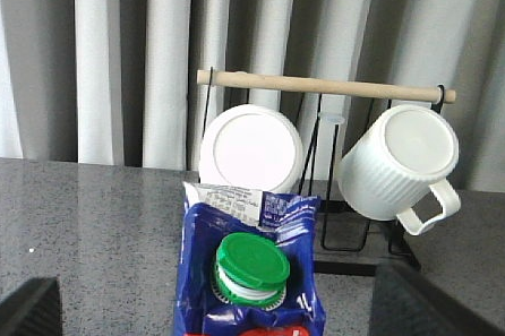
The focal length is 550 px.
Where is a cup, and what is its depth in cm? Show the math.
Pixel: (403, 157)
Endpoints: (370, 217), (450, 126)
Span in the image = √((450 − 370)² + (217 − 126)²) = 121 px
Real span ≈ 11.2 cm
Distance from the camera = focal length × real span ÷ span in the image = 550 × 11.2 ÷ 121 = 50.9 cm
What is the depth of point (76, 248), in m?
0.54
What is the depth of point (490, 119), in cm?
72.1
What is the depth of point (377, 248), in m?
0.58
